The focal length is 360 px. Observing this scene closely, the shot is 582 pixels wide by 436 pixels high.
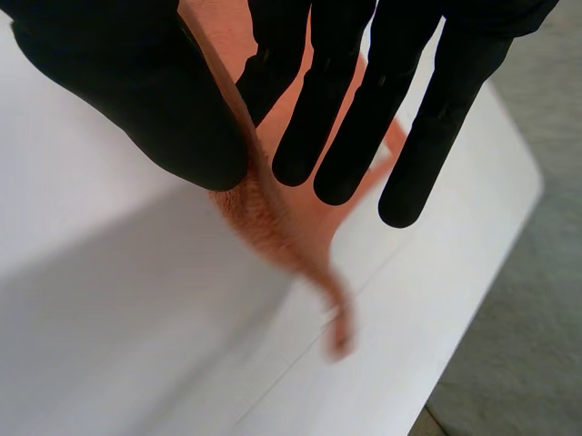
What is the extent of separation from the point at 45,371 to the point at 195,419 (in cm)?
9.2

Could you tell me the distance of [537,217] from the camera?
65.7 cm

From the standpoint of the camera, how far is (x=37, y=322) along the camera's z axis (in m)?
0.20

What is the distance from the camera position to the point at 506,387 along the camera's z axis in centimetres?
88.9

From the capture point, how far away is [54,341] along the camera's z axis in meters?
0.20

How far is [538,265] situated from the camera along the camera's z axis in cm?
69.5

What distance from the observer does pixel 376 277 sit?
1.122ft

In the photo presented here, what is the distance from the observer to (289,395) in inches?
10.51

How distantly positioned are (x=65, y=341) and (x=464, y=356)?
3.299 ft

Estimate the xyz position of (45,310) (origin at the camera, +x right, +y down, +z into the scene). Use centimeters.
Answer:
(-13.5, 5.3, 19.7)

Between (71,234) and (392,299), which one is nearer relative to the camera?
(71,234)

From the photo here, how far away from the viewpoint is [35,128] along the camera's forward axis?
0.688 ft

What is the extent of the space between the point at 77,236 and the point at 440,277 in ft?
1.15

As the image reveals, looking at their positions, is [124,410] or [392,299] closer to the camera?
[124,410]

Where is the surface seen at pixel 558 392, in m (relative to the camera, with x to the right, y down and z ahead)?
(0.601, 0.395, 0.788)

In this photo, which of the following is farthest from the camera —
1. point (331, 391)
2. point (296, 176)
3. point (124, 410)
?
point (331, 391)

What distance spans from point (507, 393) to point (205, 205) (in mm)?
997

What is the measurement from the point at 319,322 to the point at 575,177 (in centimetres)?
56.3

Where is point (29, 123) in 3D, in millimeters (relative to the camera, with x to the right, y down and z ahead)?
(-152, -54, 208)

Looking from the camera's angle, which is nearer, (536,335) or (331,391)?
(331,391)

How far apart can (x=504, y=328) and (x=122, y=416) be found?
0.86 m

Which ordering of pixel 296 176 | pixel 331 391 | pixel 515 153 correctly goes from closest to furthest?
pixel 296 176, pixel 331 391, pixel 515 153

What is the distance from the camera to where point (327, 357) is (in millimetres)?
292
